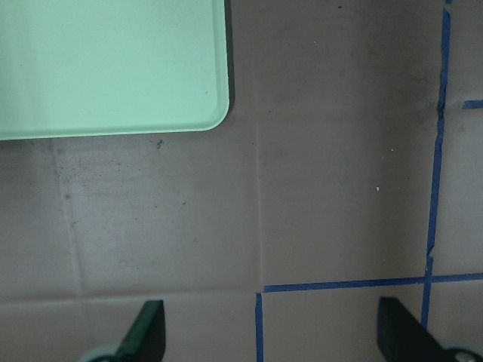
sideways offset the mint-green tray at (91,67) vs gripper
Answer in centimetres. Left: 19.1 centimetres.
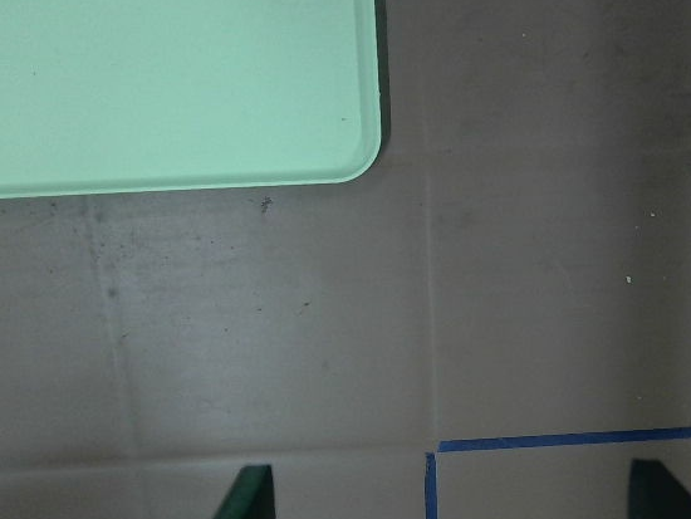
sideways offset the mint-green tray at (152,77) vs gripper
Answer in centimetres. Left: 19.1 centimetres.
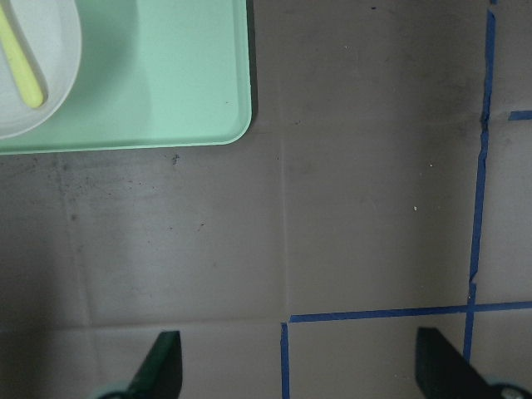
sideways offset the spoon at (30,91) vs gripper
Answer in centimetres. Left: 26.3 centimetres.
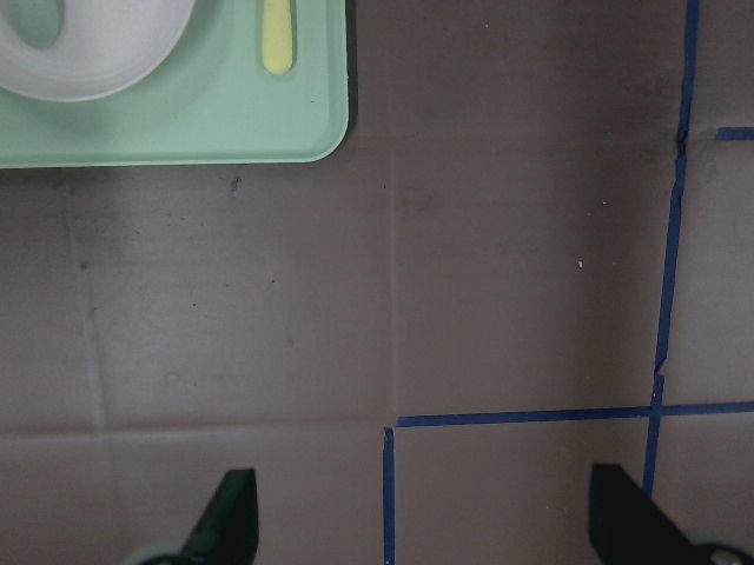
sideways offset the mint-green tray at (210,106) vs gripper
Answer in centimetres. Left: 14.0 centimetres.
